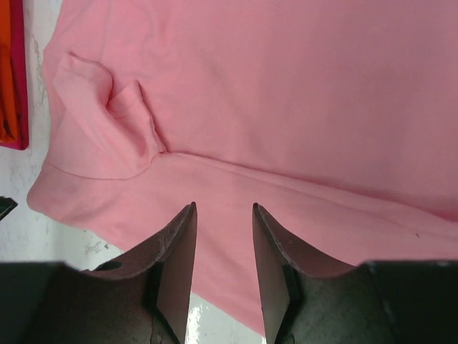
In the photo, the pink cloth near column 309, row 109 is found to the right of the gripper.
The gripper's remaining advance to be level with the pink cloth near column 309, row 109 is 3 inches.
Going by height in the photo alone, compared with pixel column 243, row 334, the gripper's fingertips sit higher.
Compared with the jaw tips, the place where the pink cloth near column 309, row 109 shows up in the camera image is higher.
